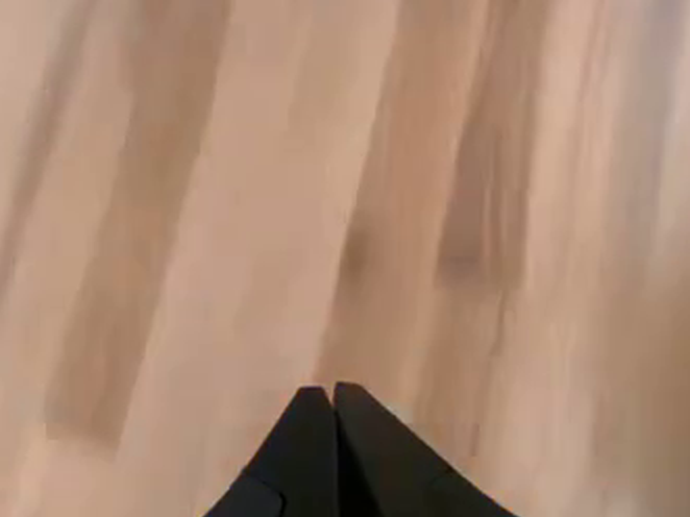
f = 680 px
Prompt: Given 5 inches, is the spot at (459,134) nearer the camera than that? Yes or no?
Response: no

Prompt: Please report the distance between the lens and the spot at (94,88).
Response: The depth is 15.3 inches.

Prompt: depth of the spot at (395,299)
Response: 12.8 inches or so.

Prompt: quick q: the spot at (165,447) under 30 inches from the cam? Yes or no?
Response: yes

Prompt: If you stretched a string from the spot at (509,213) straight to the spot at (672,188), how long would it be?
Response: Best guess: 2.7 inches.

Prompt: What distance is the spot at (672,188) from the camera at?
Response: About 12.7 inches.

